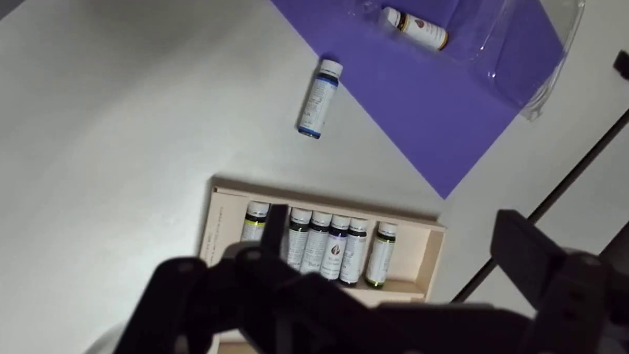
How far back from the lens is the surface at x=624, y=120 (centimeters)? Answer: 57.2
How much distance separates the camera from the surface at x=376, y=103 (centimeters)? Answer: 42.9
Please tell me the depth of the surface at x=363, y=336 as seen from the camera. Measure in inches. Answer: 3.0
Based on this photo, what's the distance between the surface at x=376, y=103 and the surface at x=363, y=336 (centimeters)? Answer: 37.7
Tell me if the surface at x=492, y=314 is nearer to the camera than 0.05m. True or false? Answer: false
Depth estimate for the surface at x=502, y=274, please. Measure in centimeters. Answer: 55.4
